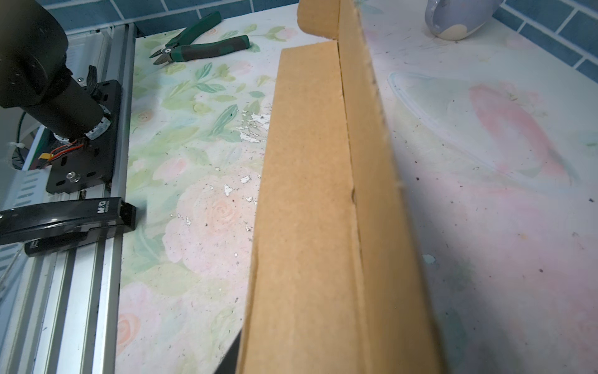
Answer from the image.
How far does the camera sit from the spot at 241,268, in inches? 8.6
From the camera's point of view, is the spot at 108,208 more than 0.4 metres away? No
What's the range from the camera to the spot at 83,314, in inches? 8.0
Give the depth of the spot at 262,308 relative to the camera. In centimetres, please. 6.7
